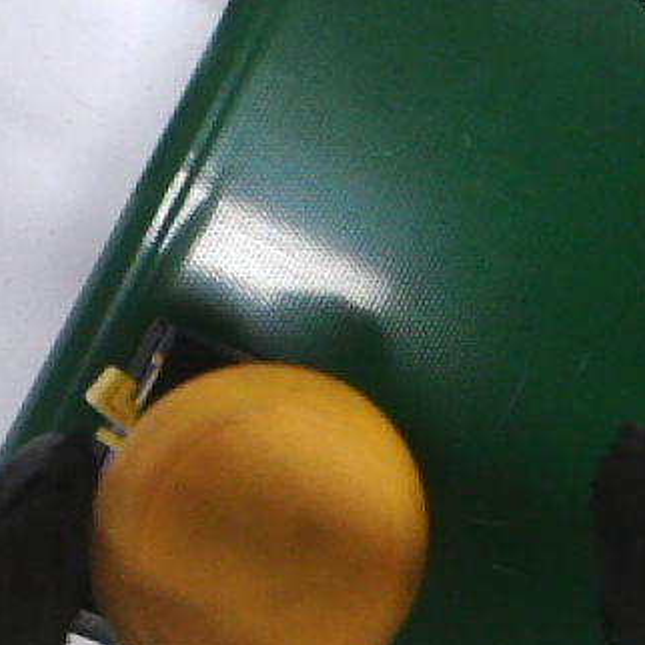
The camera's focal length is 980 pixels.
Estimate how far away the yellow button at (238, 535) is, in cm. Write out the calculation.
Real span ~ 4.0 cm
Edge pixels: (95, 535), (425, 535)
Span in pixels = 425 - 95 = 330 px
Distance = focal length * real span / span in pixels = 980 * 4.0 / 330 = 11.9 cm
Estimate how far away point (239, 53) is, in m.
0.18
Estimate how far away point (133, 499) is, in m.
0.11
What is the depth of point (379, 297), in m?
0.19
